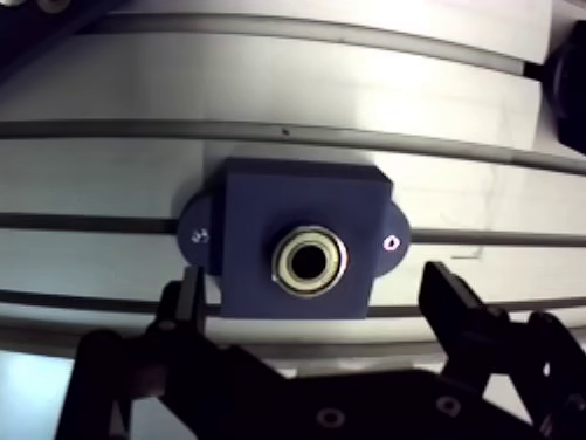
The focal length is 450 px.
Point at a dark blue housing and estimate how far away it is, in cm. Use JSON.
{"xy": [253, 211], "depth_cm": 19.5}
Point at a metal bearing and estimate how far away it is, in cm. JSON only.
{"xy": [311, 260], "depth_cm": 19.9}
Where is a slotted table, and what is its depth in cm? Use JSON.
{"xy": [34, 164], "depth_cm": 20.9}
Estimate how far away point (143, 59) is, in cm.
19.0
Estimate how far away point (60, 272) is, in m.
0.23
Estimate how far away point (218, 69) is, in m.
0.19
